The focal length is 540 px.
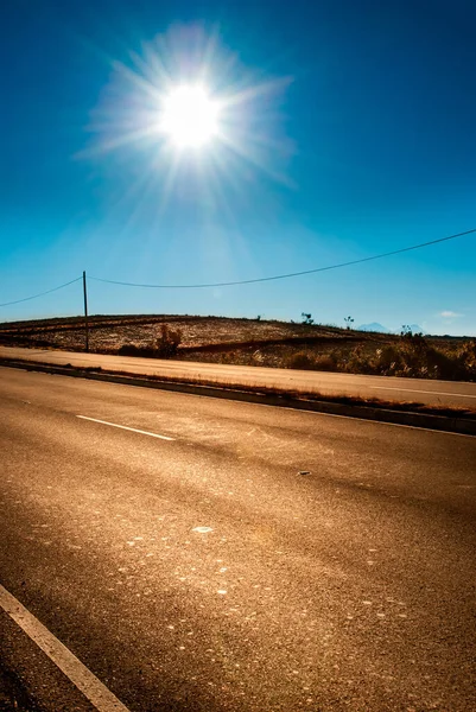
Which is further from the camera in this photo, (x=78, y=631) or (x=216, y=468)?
(x=216, y=468)

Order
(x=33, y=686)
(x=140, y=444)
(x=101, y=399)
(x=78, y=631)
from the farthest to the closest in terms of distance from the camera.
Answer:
(x=101, y=399)
(x=140, y=444)
(x=78, y=631)
(x=33, y=686)

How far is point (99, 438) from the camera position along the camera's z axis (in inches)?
332

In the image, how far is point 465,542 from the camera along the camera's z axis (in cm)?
429

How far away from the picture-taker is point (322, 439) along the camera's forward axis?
8492mm

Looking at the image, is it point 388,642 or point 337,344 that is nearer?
point 388,642

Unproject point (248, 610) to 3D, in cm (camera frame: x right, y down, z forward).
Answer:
(6, 152, 321)

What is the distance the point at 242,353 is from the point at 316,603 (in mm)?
38276

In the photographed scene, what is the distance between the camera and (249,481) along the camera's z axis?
6.07 m

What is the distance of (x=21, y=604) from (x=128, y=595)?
64 cm

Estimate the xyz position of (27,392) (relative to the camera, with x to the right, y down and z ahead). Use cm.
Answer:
(-570, 98, 1460)

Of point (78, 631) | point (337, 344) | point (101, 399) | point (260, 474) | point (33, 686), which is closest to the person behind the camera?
point (33, 686)

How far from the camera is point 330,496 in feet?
18.1

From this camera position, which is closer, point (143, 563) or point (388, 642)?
point (388, 642)

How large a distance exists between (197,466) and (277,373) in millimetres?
15776

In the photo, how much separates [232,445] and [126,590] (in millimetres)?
4567

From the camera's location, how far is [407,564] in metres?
3.88

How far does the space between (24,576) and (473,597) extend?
2947 millimetres

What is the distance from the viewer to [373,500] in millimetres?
5410

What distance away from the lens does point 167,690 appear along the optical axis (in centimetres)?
250

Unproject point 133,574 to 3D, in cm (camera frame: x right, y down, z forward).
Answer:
(-72, 150, 369)

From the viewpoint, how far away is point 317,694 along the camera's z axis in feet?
8.05

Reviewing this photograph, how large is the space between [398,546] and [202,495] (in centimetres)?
209
